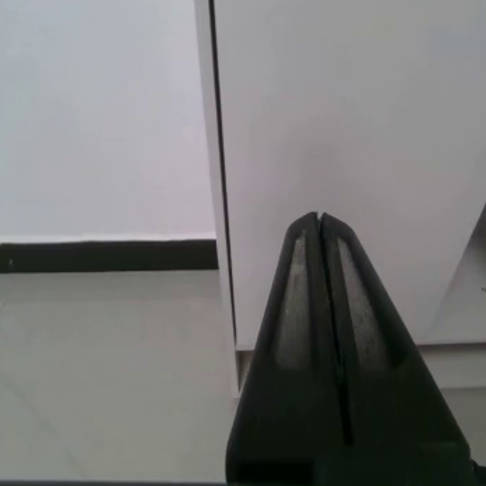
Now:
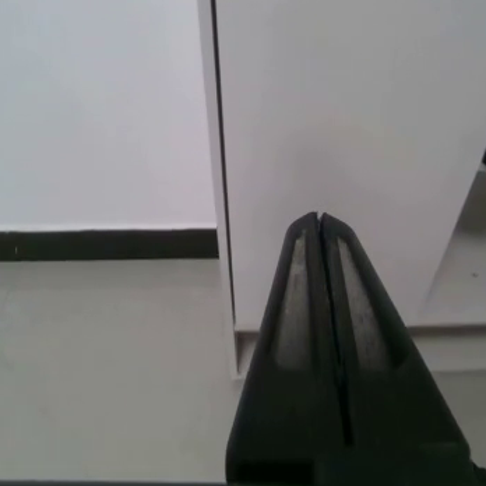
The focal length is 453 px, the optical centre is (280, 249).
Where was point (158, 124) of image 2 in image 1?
[156, 134]
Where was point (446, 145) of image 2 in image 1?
[460, 163]
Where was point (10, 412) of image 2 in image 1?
[2, 432]
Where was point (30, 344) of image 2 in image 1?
[23, 360]
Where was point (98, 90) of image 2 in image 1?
[93, 98]
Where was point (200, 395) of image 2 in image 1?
[199, 415]
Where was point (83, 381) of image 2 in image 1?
[78, 400]
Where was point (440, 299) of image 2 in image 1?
[449, 316]
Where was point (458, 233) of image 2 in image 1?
[472, 246]
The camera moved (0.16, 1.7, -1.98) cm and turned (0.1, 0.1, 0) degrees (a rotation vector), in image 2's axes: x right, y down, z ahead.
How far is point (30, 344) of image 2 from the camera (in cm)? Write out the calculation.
In image 1: (23, 360)
Lens distortion: small
With the camera's turn undone = (23, 360) rotated by (-0.1, -0.1, 0) degrees = (22, 361)
Parallax in y = 361 − 344 = 17 px
Pixels from centre = 361 − 249 = 112 px
Depth = (focal length × move down − pixels from centre × move ahead) / parallax = (453 × 1.7 − 112 × (-1.98)) / 17 = (770.1 − (-221.76)) / 17 = 991.86 / 17 = 58.3 cm
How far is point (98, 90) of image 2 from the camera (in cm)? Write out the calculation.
In image 1: (93, 98)
Lens distortion: small
With the camera's turn undone = (93, 98) rotated by (-0.1, -0.1, 0) degrees = (92, 99)
Parallax in y = 99 − 90 = 9 px, too small to triangulate
Depth ≈ 50.7 cm
